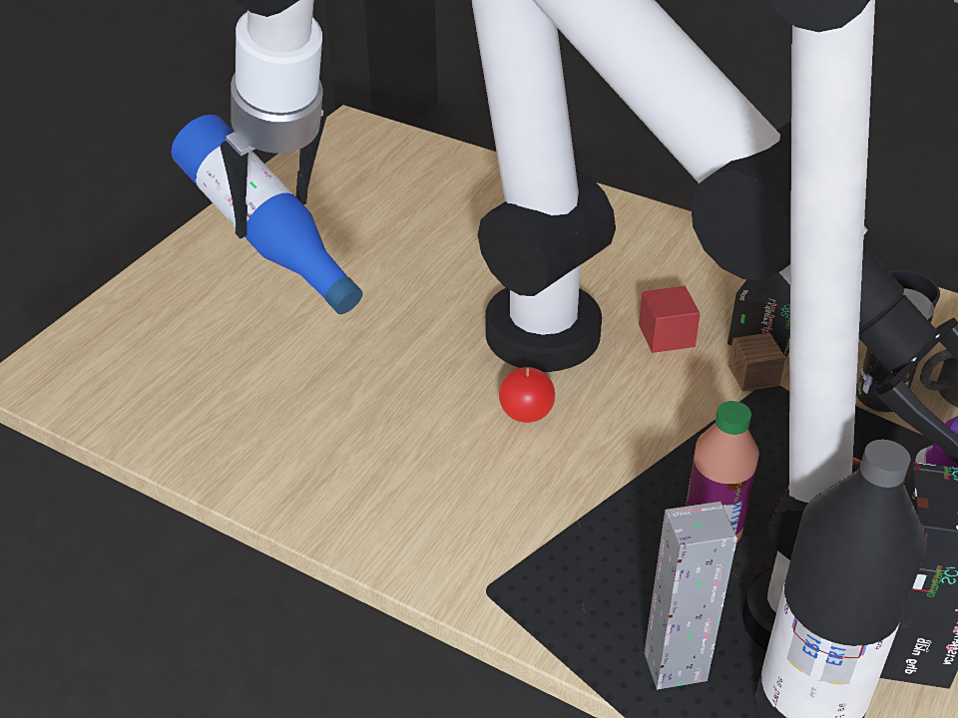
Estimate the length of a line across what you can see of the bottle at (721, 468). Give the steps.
Physical size ~ 5.5 cm
Edge pixels: (693, 463), (753, 475)
Size in the image = sqrt((753 - 693)**2 + (475 - 463)**2) = 61 px
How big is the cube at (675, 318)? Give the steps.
Physical size ~ 7.2 cm
Edge pixels: (638, 323), (699, 315)
Size in the image = sqrt((699 - 638)**2 + (323 - 315)**2) = 62 px
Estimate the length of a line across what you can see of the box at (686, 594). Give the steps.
Physical size ~ 5.7 cm
Edge pixels: (654, 590), (724, 600)
Size in the image = sqrt((724 - 654)**2 + (600 - 590)**2) = 71 px
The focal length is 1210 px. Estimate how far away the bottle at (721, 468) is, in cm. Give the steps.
Distance from the camera = focal length * physical size / size in the image = 1210 * 5.5 / 61 = 109.1 cm
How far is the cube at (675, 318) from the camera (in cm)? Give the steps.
Distance from the camera = focal length * physical size / size in the image = 1210 * 7.2 / 62 = 140.5 cm
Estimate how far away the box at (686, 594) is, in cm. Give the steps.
Distance from the camera = focal length * physical size / size in the image = 1210 * 5.7 / 71 = 97.1 cm
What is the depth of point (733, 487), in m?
1.100
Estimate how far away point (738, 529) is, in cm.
114.8
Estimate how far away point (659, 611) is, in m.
1.000
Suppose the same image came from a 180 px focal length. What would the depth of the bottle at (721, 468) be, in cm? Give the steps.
Distance from the camera = focal length * physical size / size in the image = 180 * 5.5 / 61 = 16.2 cm
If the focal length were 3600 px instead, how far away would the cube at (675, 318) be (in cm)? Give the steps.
Distance from the camera = focal length * physical size / size in the image = 3600 * 7.2 / 62 = 418.1 cm
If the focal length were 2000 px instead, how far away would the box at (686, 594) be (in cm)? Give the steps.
Distance from the camera = focal length * physical size / size in the image = 2000 * 5.7 / 71 = 160.6 cm
